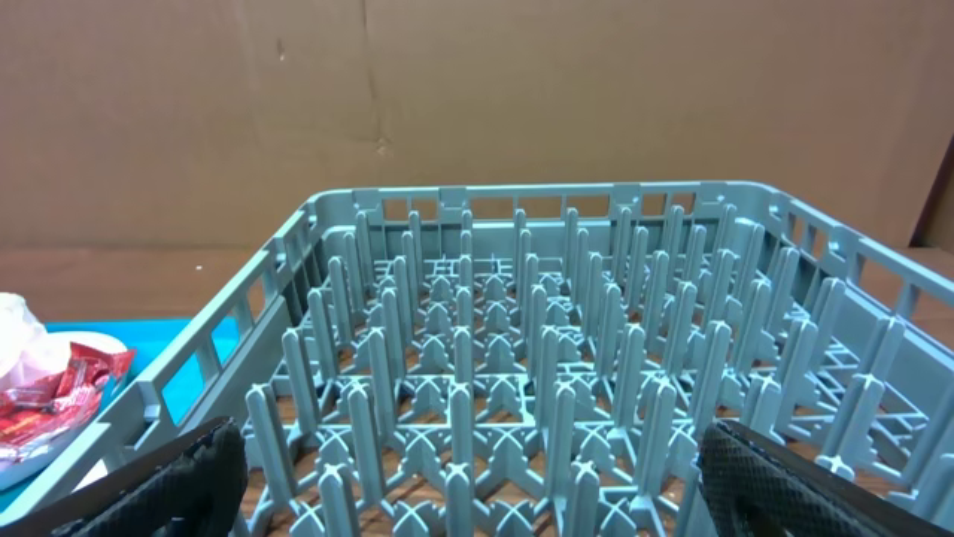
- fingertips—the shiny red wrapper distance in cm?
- ~36.6 centimeters
